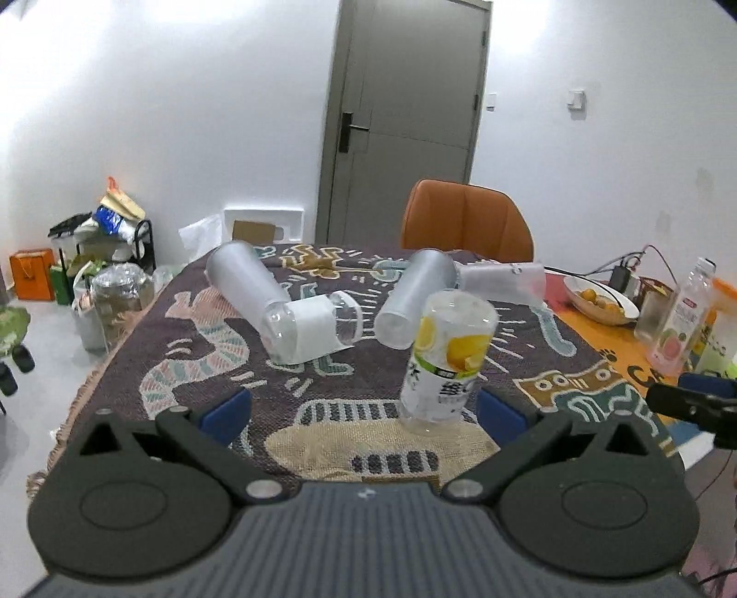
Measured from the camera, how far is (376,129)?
5.394 feet

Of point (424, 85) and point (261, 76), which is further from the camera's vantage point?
point (424, 85)

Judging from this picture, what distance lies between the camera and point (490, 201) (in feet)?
3.320

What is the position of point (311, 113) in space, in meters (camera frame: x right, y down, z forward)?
(-0.278, -1.004, 1.550)

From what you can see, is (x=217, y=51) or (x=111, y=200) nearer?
(x=217, y=51)

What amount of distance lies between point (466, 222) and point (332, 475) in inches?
36.70

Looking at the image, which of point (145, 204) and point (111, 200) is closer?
point (111, 200)

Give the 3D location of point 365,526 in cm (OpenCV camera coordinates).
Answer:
(0.0, 3.7, 5.0)

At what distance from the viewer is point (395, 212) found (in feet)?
6.176

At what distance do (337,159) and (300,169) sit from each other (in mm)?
204

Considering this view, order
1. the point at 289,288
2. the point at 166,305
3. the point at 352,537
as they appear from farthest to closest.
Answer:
1. the point at 289,288
2. the point at 166,305
3. the point at 352,537

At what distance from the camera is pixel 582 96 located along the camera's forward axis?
896mm

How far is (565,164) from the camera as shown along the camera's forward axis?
1.081 metres

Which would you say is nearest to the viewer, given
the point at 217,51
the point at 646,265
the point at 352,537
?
the point at 352,537

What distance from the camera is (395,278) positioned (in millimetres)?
604

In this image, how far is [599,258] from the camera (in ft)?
3.147

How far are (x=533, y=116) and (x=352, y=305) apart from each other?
142.4 cm

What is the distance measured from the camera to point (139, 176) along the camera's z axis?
4.933 feet

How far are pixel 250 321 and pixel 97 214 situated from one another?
1.684 m

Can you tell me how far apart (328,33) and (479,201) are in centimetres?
126.2

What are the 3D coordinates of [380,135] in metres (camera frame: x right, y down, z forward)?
(0.083, -0.922, 1.662)

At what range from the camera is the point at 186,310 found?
420 mm

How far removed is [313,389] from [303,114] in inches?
64.77
